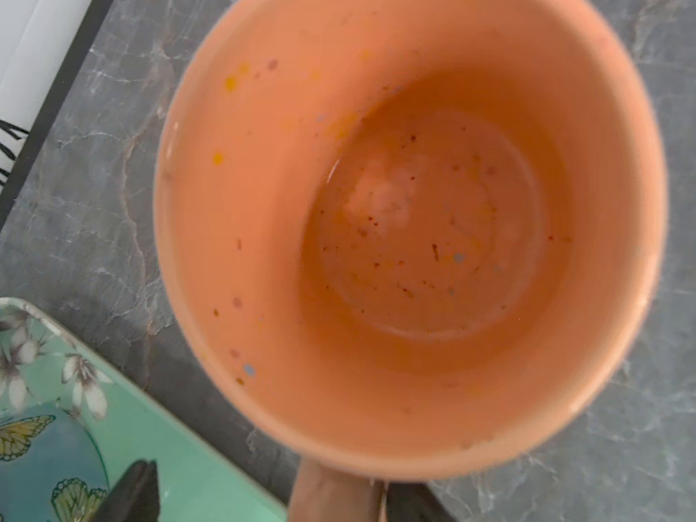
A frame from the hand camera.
(1) Say whether the point at [301, 521] is located less than 6 cm from the camera that shot this.
Solution: no
(2) Say whether the point at [51, 452] is located less than 34 cm from the camera that shot this.
Solution: yes
(3) Say whether the point at [552, 465] is located less than 22 cm from the camera that shot this.
Solution: yes
(4) Say whether the point at [559, 494] is located less than 9 cm from the camera that shot this.
Solution: no
(5) Say whether the point at [648, 434] is located less than 20 cm from the camera that shot this.
Solution: yes
(6) Say whether the point at [202, 438] is located less than 45 cm from the camera that shot this.
Solution: yes
(7) Estimate the distance between the camera and the point at [159, 334]. Use cm. Reply in plain English.
Solution: Estimated at 20.6 cm.
(8) For the log: distance between the point at [301, 521] and the point at [51, 452], in cm? Reply in plain English.
Solution: Best guess: 15.3 cm.
